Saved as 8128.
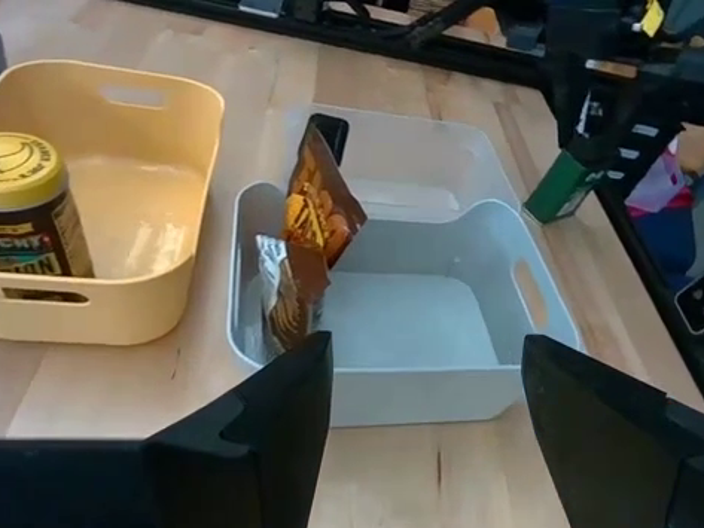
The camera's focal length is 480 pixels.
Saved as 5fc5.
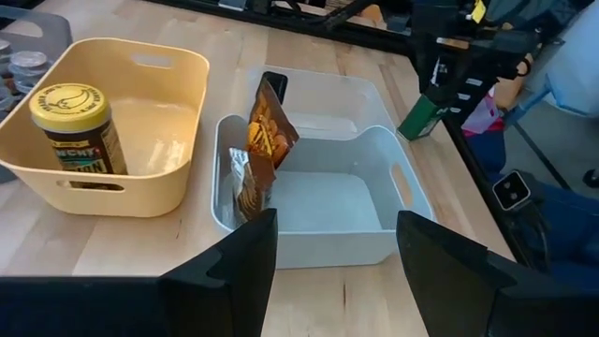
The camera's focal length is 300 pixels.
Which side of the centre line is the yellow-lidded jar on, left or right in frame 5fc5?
left

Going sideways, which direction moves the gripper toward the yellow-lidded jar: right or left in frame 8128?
left

